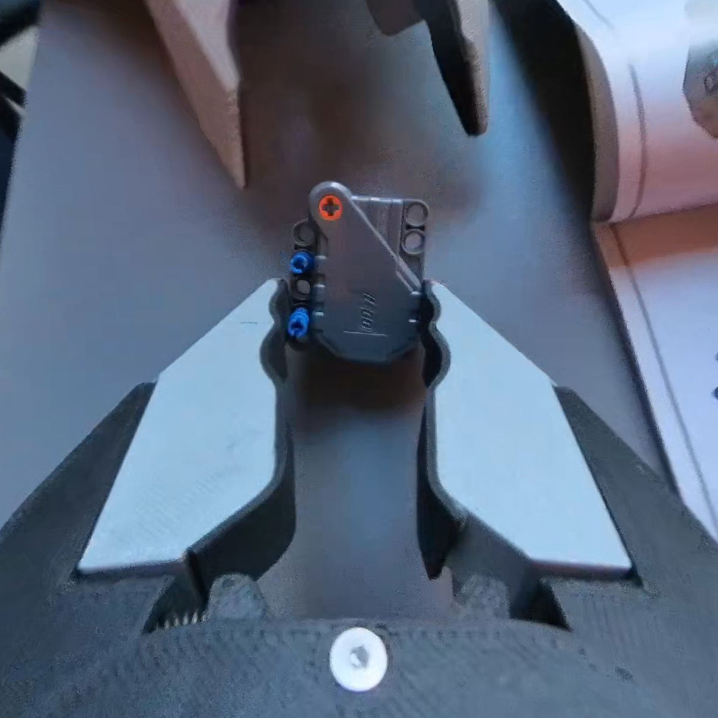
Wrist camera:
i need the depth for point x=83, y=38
23.5 centimeters
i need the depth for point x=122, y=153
21.1 centimeters
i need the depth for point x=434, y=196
16.8 centimeters
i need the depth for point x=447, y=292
12.4 centimeters
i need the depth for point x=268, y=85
19.8 centimeters
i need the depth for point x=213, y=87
11.7 centimeters
